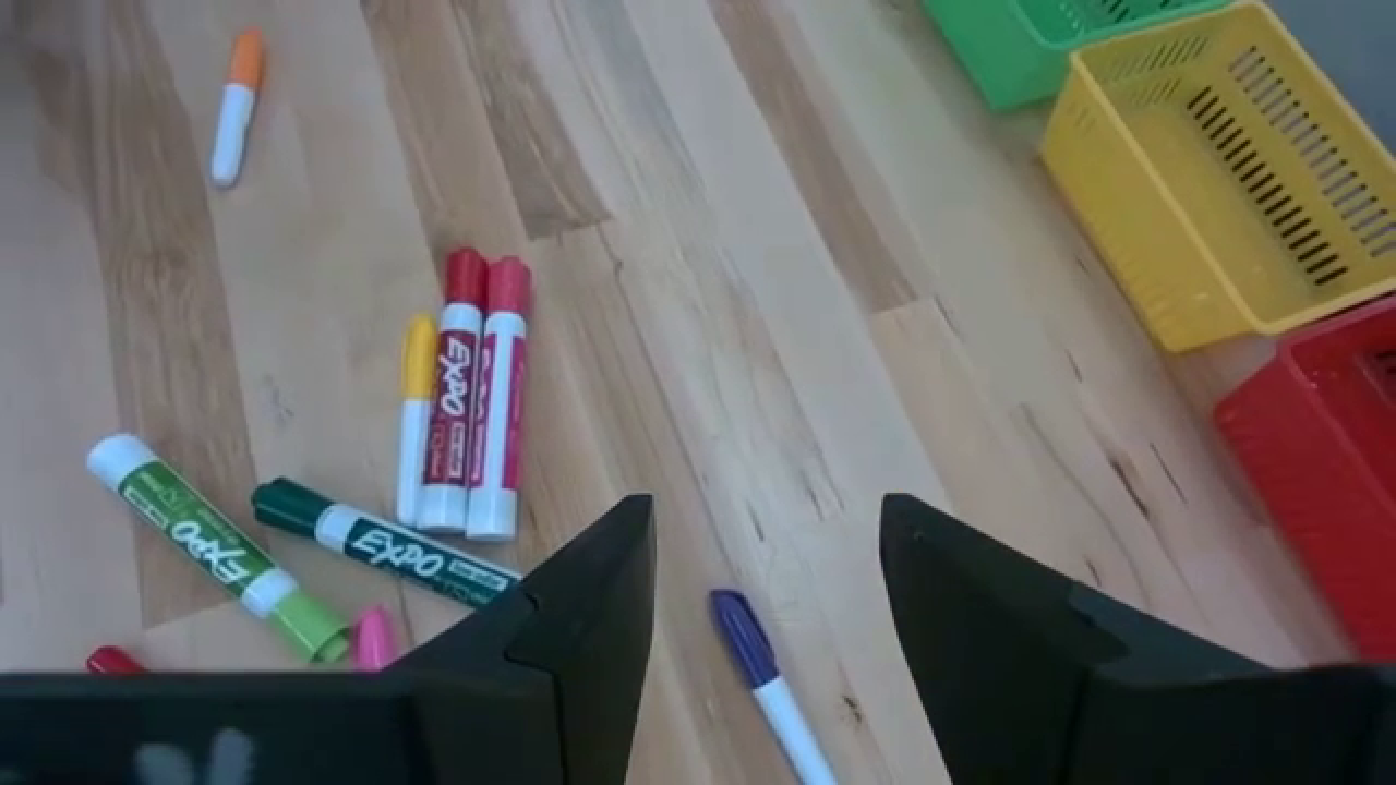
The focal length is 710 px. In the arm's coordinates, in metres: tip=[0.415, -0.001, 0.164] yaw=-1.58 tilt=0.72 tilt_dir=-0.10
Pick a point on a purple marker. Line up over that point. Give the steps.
Purple marker: at (733, 618)
Going straight down, the gripper lands at: (688, 603)
Offset right in the picture ≈ 0.016 m
Offset up in the picture ≈ -0.006 m
Picture right, in the arm's axes = (cos(yaw), sin(yaw)) = (cos(-1.58), sin(-1.58)) = (-0.009, -1.000)
Picture up, in the arm's axes = (-sin(yaw), cos(yaw)) = (1.000, -0.009)
Move = offset right · picture right + offset up · picture up = 0.016 · (-0.009, -1.000) + (-0.006) · (1.000, -0.009) = (-0.006, -0.016) m
Goal = tip + move = (0.415, -0.001) + (-0.006, -0.016) = (0.409, -0.017) m
Length of the move = √((-0.006)² + (-0.016)²) = 0.017 m
Lined up before the move (within 0.02 m)? 0.017 < 0.02, so yes
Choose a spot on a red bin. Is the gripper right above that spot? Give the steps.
Red bin: at (1305, 421)
Going straight down, the gripper lands at: (688, 603)
Offset right in the picture ≈ 0.235 m
Offset up in the picture ≈ 0.066 m
Picture right, in the arm's axes = (cos(yaw), sin(yaw)) = (cos(-1.58), sin(-1.58)) = (-0.009, -1.000)
Picture up, in the arm's axes = (-sin(yaw), cos(yaw)) = (1.000, -0.009)
Move = offset right · picture right + offset up · picture up = 0.235 · (-0.009, -1.000) + 0.066 · (1.000, -0.009) = (0.064, -0.236) m
Goal = tip + move = (0.415, -0.001) + (0.064, -0.236) = (0.479, -0.237) m
Length of the move = √(0.064² + (-0.236)²) = 0.245 m
Lined up (within 0.02 m)? 0.245 ≥ 0.02, so no
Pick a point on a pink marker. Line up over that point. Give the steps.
Pink marker: at (496, 435)
Going straight down, the gripper lands at: (688, 603)
Offset right in the picture ≈ -0.078 m
Offset up in the picture ≈ 0.061 m
Picture right, in the arm's axes = (cos(yaw), sin(yaw)) = (cos(-1.58), sin(-1.58)) = (-0.009, -1.000)
Picture up, in the arm's axes = (-sin(yaw), cos(yaw)) = (1.000, -0.009)
Move = offset right · picture right + offset up · picture up = -0.078 · (-0.009, -1.000) + 0.061 · (1.000, -0.009) = (0.062, 0.077) m
Goal = tip + move = (0.415, -0.001) + (0.062, 0.077) = (0.477, 0.076) m
Length of the move = √(0.062² + 0.077²) = 0.099 m
Lined up before the move (within 0.02 m)? 0.099 ≥ 0.02, so no
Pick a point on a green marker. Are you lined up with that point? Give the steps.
Green marker: at (127, 467)
Going straight down, the gripper lands at: (688, 603)
Offset right in the picture ≈ -0.211 m
Offset up in the picture ≈ 0.044 m
Picture right, in the arm's axes = (cos(yaw), sin(yaw)) = (cos(-1.58), sin(-1.58)) = (-0.009, -1.000)
Picture up, in the arm's axes = (-sin(yaw), cos(yaw)) = (1.000, -0.009)
Move = offset right · picture right + offset up · picture up = -0.211 · (-0.009, -1.000) + 0.044 · (1.000, -0.009) = (0.046, 0.211) m
Goal = tip + move = (0.415, -0.001) + (0.046, 0.211) = (0.461, 0.210) m
Length of the move = √(0.046² + 0.211²) = 0.216 m
Lined up (within 0.02 m)? 0.216 ≥ 0.02, so no
